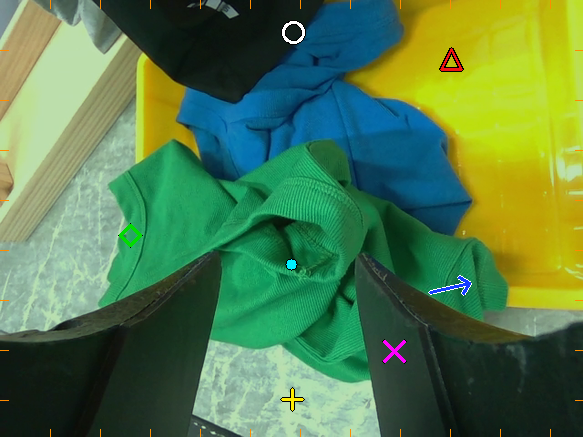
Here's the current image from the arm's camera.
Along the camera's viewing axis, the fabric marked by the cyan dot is 23 cm out.
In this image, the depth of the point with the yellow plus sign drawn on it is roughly 34 cm.
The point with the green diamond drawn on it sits 33 cm from the camera.
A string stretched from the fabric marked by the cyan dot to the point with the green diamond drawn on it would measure 18 cm.
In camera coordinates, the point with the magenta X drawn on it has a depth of 9 cm.
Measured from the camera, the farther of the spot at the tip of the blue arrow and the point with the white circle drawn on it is the point with the white circle drawn on it.
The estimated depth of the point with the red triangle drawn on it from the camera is 29 cm.
